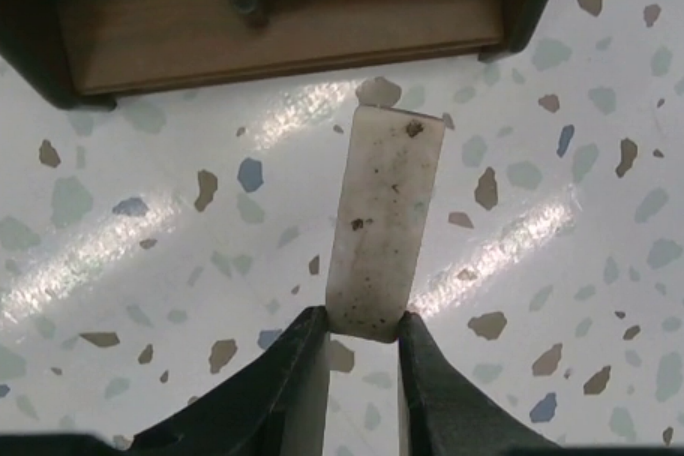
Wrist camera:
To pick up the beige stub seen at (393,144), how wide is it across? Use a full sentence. To grasp the beige stub seen at (393,144), the gripper must open about 2.0 cm.
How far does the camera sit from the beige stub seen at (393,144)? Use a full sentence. The picture puts the beige stub seen at (393,144) at a depth of 13.0 cm.
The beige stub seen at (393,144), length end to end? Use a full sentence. The estimated length of the beige stub seen at (393,144) is 5.4 cm.
